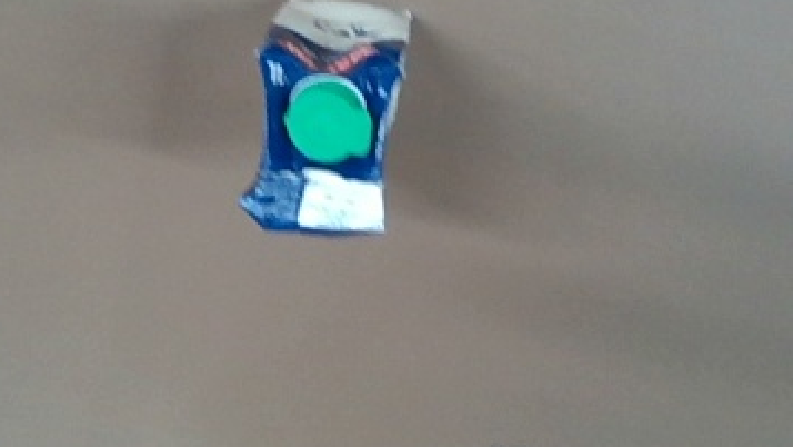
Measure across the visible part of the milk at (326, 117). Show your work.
Actual span ~ 5.0 cm
Edge pixels: (265, 110), (388, 125)
Apparent span = sqrt((388 - 265)**2 + (125 - 110)**2) = 124 px
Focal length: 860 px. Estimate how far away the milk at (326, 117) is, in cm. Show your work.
Depth = focal length * actual span / apparent span = 860 * 5.0 / 124 = 34.7 cm
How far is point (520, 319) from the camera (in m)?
0.574
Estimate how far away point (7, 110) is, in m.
0.571
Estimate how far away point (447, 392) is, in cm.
59.6
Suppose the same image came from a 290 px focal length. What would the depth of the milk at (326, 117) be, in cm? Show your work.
Depth = focal length * actual span / apparent span = 290 * 5.0 / 124 = 11.7 cm
